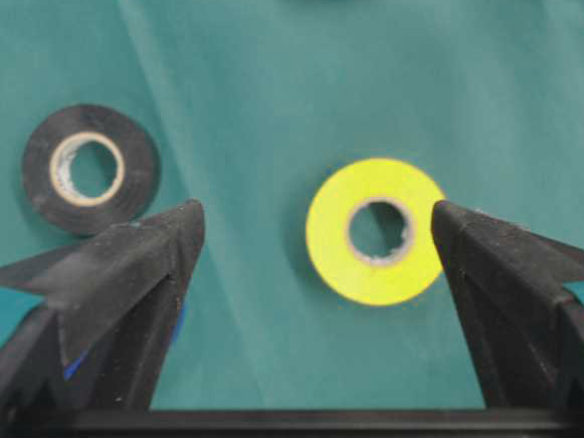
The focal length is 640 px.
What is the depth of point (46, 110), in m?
0.347
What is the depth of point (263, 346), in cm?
34.8
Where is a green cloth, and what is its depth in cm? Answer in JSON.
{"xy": [266, 78], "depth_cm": 34.9}
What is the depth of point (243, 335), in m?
0.348
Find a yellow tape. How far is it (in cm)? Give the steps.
Pixel: (394, 279)
Opposite edges: (371, 304), (377, 159)
Apparent size = √((377 − 371)² + (304 − 159)²) = 145 px
True size ≈ 7.5 cm
Distance = focal length × true size ÷ apparent size = 640 × 7.5 ÷ 145 = 33.1 cm
